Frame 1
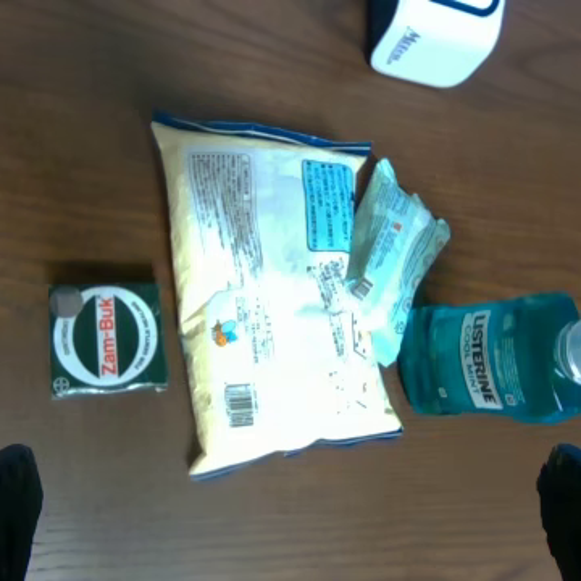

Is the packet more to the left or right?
right

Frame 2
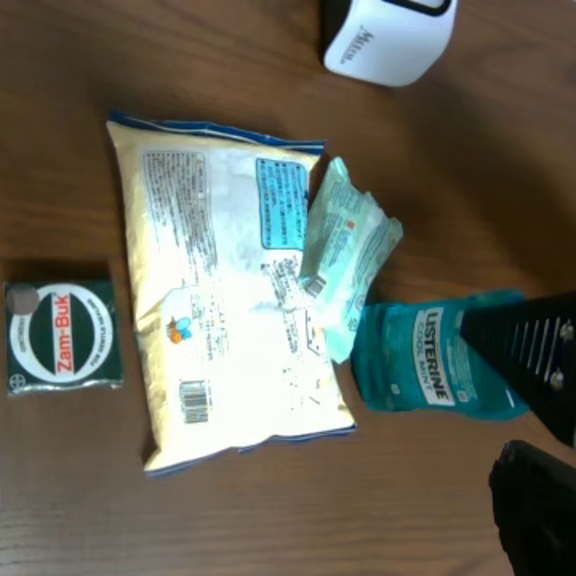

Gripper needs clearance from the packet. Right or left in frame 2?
left

